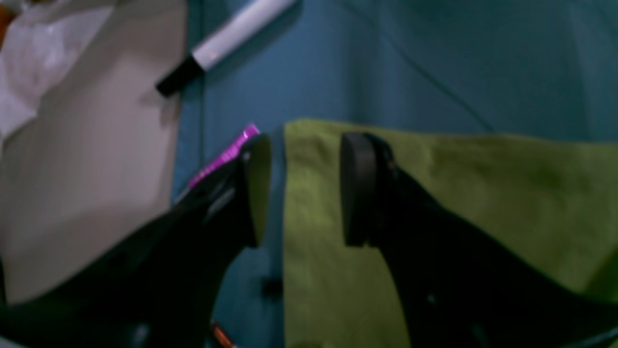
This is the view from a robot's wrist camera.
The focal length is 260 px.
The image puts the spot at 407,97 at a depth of 19.4 cm.
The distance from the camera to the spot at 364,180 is 8.8 cm.
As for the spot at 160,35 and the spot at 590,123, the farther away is the spot at 160,35.
